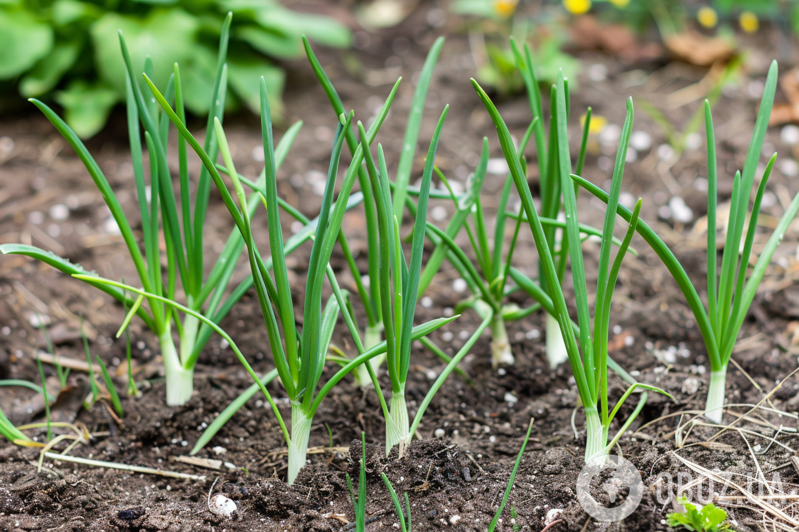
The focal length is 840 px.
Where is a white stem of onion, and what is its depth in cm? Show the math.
Position in the image: (298, 441)
Endpoints: (292, 483), (299, 404)
Apparent span = sqrt((299 - 292)^2 + (483 - 404)^2) = 79 px
Physical span ≈ 4.8 cm
Depth = focal length * physical span / apparent span = 840 * 4.8 / 79 = 51.0 cm
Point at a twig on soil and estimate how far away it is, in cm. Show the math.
Position in the image: (123, 466)
Endpoints: (44, 454), (205, 480)
Apparent span = sqrt((205 - 44)^2 + (480 - 454)^2) = 163 px
Physical span ≈ 10.0 cm
Depth = focal length * physical span / apparent span = 840 * 10.0 / 163 = 51.5 cm
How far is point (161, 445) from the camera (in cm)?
54.9
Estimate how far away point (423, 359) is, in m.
0.631
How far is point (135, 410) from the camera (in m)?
0.561
